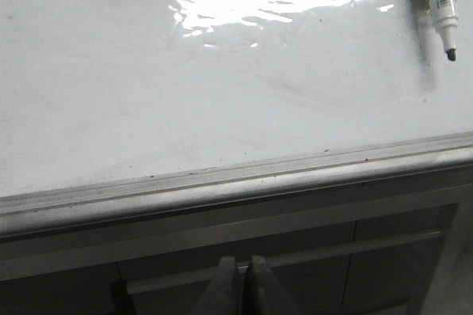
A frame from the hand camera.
Q1. In the gripper's own coordinates, how far up or down is the marker from its approach axis? [cm] Answer in a sentence.
A1. Jog 7.2cm up.

Q2. teleop check: sideways distance from claw to the marker? [cm] Tell me briefly.
A2. Maybe 13.5cm to the right.

Q3. How far to go forward till I'm level with the marker? [cm] Tell me briefly.
A3. Roughly 17.7cm ahead of the tips.

